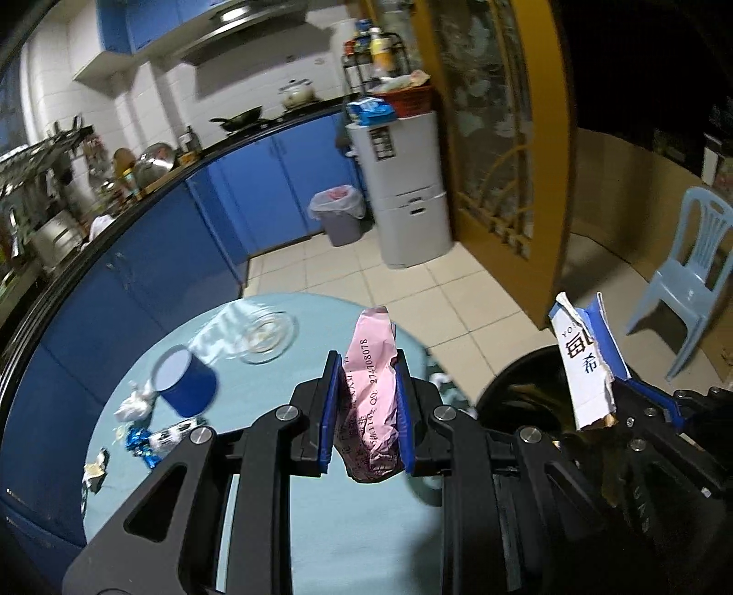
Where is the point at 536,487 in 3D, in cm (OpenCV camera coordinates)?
(4.0, 4.5, 4.5)

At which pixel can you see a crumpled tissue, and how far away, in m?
(135, 405), 0.252 m

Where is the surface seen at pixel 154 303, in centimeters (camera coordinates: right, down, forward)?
(-69.4, 3.1, 73.6)

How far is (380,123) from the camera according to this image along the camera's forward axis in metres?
0.897

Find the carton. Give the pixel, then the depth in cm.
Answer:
(584,362), 11.4 cm

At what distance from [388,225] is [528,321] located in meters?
0.715

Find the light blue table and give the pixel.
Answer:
[284,394]

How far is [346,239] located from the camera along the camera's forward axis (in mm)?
1629

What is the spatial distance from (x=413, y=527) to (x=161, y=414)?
0.319 metres

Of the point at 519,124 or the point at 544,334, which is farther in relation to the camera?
the point at 544,334

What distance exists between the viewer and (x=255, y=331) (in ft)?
1.145

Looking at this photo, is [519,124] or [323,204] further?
[323,204]

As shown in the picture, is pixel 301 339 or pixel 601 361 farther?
pixel 301 339

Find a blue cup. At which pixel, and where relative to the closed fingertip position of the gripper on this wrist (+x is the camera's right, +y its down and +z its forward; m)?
[186, 387], offset (-0.191, 0.065, 0.115)

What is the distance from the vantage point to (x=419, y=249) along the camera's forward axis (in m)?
1.305

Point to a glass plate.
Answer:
(266, 337)

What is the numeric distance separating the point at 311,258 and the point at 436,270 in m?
0.743

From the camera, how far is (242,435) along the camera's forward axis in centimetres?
7.1

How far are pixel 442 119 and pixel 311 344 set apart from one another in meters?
1.125

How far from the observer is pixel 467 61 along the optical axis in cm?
66.0

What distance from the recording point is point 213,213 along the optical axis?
1362mm

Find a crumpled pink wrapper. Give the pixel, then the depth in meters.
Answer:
[370,394], 0.102 meters

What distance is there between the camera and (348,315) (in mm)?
333
